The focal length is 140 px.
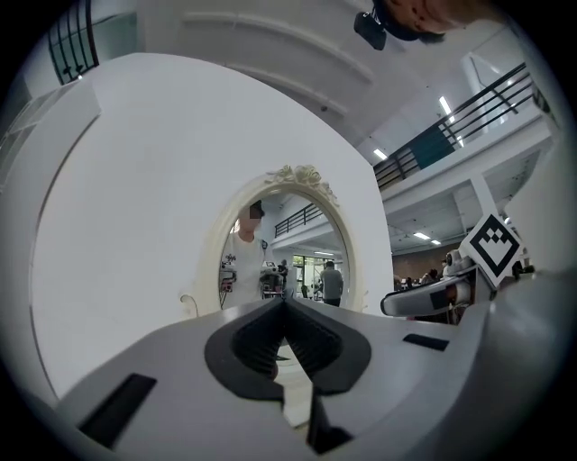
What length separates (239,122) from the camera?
17.19 inches

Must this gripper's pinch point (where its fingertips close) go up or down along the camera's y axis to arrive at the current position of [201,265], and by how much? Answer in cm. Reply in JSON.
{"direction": "down", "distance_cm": 2.6}

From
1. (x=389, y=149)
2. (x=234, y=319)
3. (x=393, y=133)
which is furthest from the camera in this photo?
(x=389, y=149)

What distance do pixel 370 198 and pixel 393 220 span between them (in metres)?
3.243

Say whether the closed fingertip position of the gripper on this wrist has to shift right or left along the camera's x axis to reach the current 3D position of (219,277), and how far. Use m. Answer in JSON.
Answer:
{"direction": "left", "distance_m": 0.162}

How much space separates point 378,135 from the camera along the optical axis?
11.316 feet

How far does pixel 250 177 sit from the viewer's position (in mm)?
382

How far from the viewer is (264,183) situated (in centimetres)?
38.7

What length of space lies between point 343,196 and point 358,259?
284 millimetres

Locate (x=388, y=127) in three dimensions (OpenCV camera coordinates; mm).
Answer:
(3164, -3228, 3090)

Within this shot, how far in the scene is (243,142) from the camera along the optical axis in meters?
0.414

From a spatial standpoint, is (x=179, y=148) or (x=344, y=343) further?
(x=179, y=148)

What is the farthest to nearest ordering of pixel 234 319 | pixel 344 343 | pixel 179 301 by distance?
pixel 179 301, pixel 234 319, pixel 344 343

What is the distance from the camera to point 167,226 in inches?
10.19

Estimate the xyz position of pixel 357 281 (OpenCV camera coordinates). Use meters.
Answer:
(0.264, 0.196, 0.462)

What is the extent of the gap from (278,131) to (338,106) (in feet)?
15.039

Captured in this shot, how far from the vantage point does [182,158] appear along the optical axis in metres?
0.311

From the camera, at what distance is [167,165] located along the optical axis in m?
0.287

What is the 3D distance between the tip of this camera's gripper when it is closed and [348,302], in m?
0.453

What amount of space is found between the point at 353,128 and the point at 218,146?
504.2 cm

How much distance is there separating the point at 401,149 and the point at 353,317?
3.921 metres

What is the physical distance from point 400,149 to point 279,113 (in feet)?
11.291

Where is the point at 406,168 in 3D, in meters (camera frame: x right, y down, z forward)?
(2.531, -1.301, 2.215)

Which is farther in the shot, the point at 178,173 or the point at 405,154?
the point at 405,154

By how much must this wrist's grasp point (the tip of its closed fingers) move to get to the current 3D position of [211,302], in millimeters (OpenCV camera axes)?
(-175, 108, 144)

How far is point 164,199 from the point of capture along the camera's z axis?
0.882 ft

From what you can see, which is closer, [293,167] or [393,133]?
[293,167]
